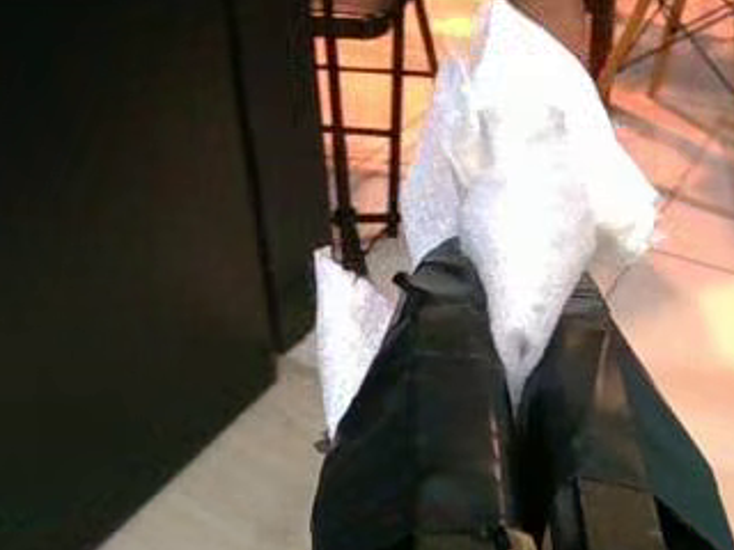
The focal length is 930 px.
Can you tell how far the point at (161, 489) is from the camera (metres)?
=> 1.155 metres
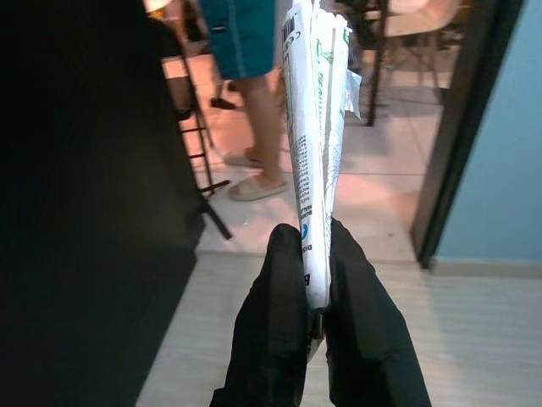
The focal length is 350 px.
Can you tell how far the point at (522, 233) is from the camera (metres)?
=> 0.939 metres
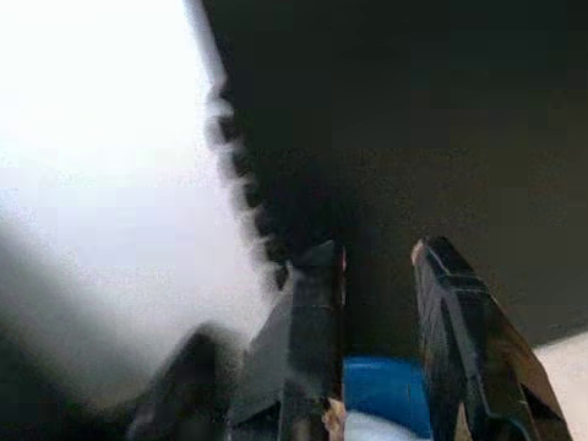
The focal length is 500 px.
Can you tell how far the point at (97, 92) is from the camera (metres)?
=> 0.553 metres
